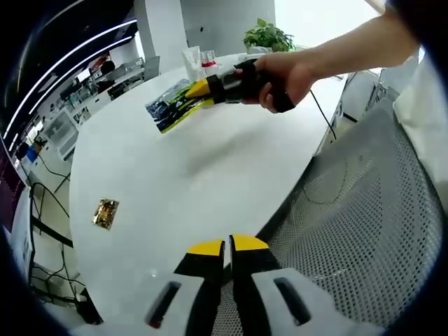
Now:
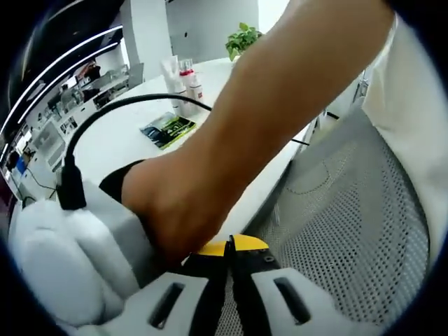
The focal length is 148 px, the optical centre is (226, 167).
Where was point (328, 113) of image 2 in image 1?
[345, 115]
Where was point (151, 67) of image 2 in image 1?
[167, 60]
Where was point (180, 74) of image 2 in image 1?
[203, 65]
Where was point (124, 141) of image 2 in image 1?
[142, 130]
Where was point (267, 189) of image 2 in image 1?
[291, 183]
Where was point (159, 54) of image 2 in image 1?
[174, 47]
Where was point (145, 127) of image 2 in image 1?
hidden
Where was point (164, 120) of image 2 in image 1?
hidden
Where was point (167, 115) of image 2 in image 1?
hidden
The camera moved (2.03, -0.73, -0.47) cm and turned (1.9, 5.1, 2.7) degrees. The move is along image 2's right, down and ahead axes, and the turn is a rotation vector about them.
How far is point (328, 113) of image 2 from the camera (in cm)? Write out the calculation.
Same point in image 1: (345, 115)
Lens distortion: too large to triangulate
Estimated depth ≈ 181.4 cm
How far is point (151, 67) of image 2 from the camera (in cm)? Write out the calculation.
Same point in image 1: (167, 60)
Lens distortion: too large to triangulate
Estimated depth ≈ 220.4 cm
